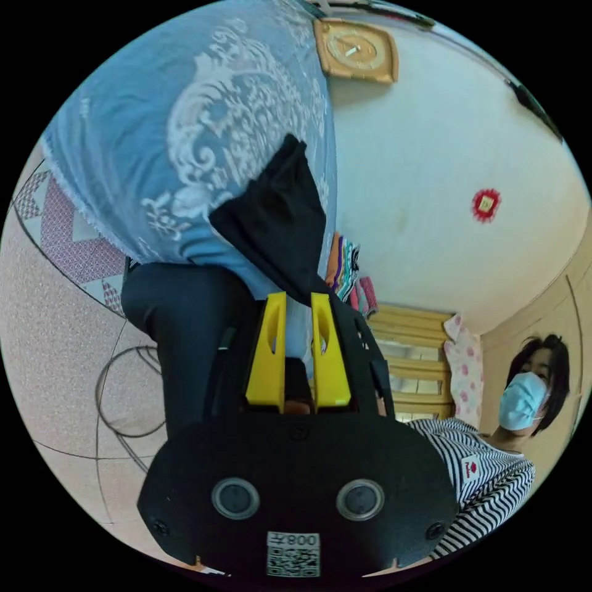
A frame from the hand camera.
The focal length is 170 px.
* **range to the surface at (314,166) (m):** 0.650
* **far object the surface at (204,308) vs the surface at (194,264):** surface at (194,264)
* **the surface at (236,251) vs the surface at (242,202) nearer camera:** surface at (242,202)
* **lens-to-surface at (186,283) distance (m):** 0.257
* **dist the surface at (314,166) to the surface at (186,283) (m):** 0.753
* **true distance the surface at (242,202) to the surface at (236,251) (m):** 0.082
